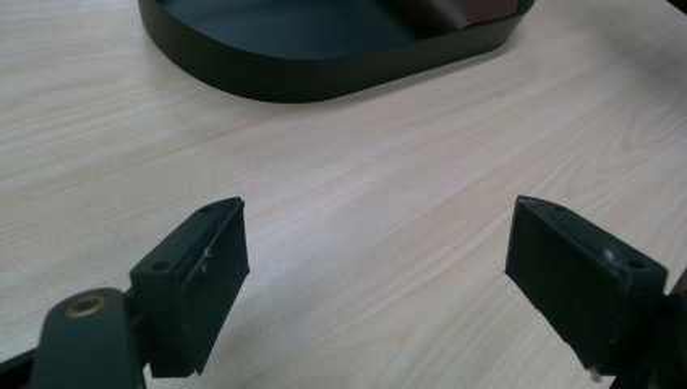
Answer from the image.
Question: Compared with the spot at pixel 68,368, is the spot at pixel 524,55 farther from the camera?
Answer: Yep

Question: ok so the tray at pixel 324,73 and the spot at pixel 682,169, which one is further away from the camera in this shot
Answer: The spot at pixel 682,169

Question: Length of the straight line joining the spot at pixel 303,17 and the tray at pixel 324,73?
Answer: 7.6 centimeters

